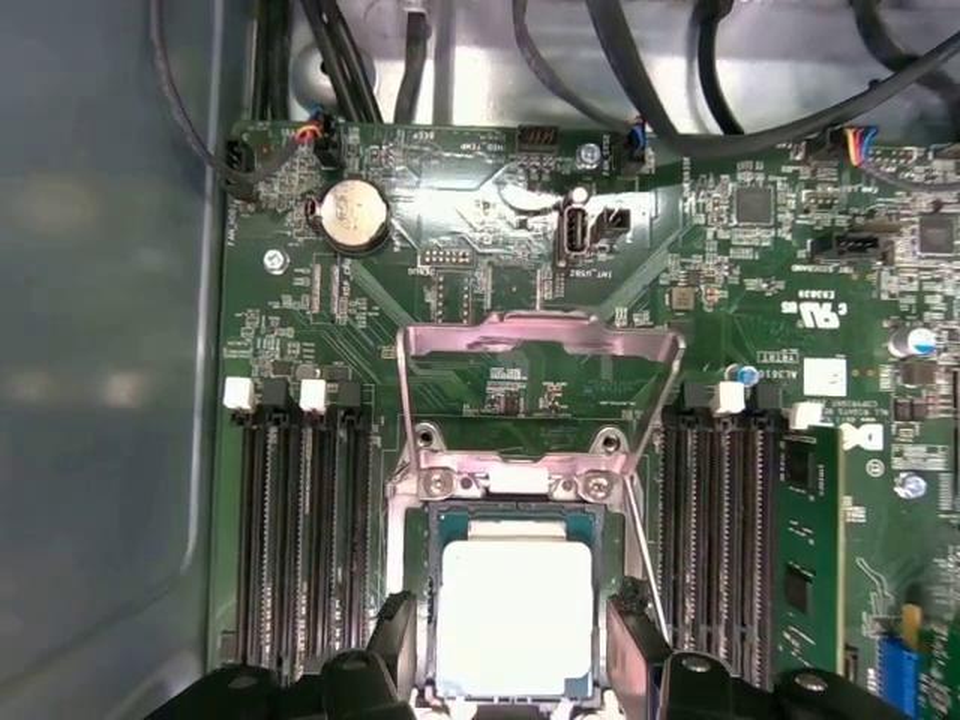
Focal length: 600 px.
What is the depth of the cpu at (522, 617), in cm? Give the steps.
True size: about 4.5 cm
Edge pixels: (437, 616), (591, 619)
Size in pixels = sqrt((591 - 437)^2 + (619 - 616)^2) = 154 px
Distance = focal length * true size / size in pixels = 600 * 4.5 / 154 = 17.5 cm
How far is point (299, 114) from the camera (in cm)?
20.2
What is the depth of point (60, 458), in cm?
11.5
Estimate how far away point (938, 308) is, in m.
0.185
